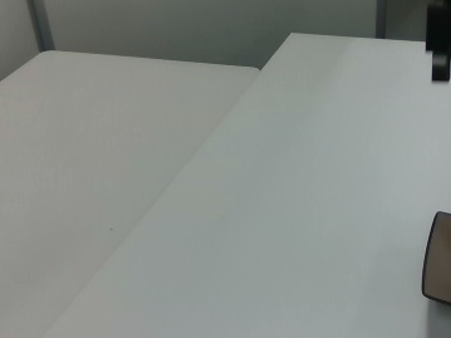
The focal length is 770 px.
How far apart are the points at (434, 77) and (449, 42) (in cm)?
4.6
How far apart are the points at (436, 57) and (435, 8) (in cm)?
6.3
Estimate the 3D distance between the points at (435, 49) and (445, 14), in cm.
4.2
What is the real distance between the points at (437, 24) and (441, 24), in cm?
0.4
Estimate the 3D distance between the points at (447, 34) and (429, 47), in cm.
2.6
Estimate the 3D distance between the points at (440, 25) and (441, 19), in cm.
0.7
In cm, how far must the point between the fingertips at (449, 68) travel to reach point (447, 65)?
5.4
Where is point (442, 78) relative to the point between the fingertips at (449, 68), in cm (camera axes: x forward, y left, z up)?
-4.7, 2.0, -2.3
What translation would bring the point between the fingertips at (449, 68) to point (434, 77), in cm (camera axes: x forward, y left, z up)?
-4.3, 3.0, -2.1
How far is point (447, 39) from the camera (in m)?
0.90
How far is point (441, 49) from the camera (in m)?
0.90
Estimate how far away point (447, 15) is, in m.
0.88
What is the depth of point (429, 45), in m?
0.91
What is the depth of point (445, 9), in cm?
88.3
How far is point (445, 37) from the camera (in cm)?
89.5
